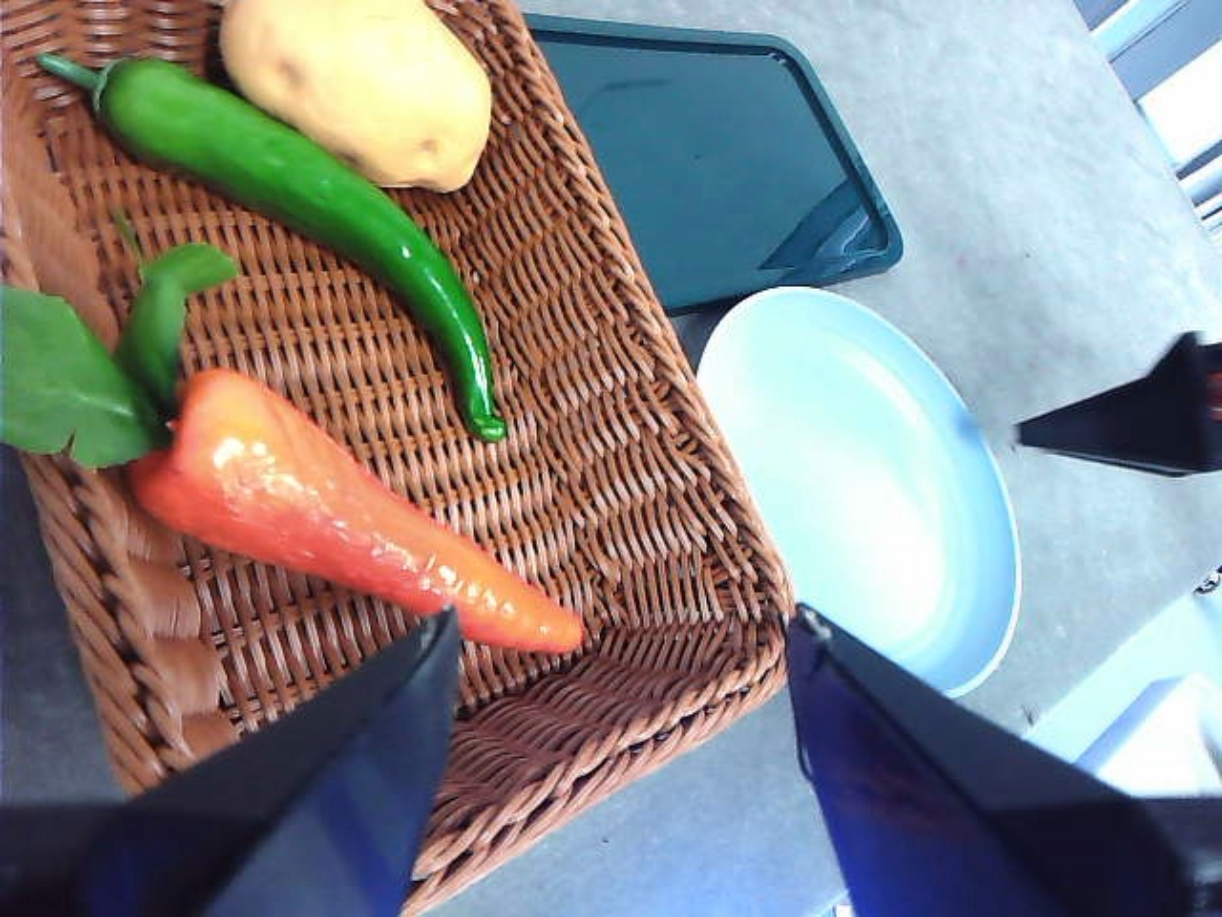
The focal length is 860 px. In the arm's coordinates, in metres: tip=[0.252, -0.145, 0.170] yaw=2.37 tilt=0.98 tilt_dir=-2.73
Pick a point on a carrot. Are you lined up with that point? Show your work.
Carrot: at (337, 507)
Going straight down, the gripper lands at: (357, 789)
Gap right in the picture ≈ -0.028 m
Gap up in the picture ≈ 0.059 m
Picture right, in the arm's axes = (cos(yaw), sin(yaw)) = (cos(2.37), sin(2.37)) = (-0.717, 0.697)
Picture up, in the arm's axes = (-sin(yaw), cos(yaw)) = (-0.697, -0.717)
Move = gap right × picture right + gap up × picture up = -0.028 × (-0.717, 0.697) + 0.059 × (-0.697, -0.717) = (-0.021, -0.062) m
Target = tip + move = (0.252, -0.145) + (-0.021, -0.062) = (0.231, -0.207) m
Distance to move = √((-0.021)² + (-0.062)²) = 0.065 m
Lined up (within 0.02 m)? 0.065 ≥ 0.02, so no
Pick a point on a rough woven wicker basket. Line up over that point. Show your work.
Rough woven wicker basket: at (631, 459)
Going straight down, the gripper lands at: (357, 789)
Gap right in the picture ≈ 0.070 m
Gap up in the picture ≈ 0.110 m
Picture right, in the arm's axes = (cos(yaw), sin(yaw)) = (cos(2.37), sin(2.37)) = (-0.717, 0.697)
Picture up, in the arm's axes = (-sin(yaw), cos(yaw)) = (-0.697, -0.717)
Move = gap right × picture right + gap up × picture up = 0.070 × (-0.717, 0.697) + 0.110 × (-0.697, -0.717) = (-0.127, -0.030) m
Target = tip + move = (0.252, -0.145) + (-0.127, -0.030) = (0.125, -0.175) m
Distance to move = √((-0.127)² + (-0.030)²) = 0.130 m
Lined up already (within 0.02 m)? 0.130 ≥ 0.02, so no
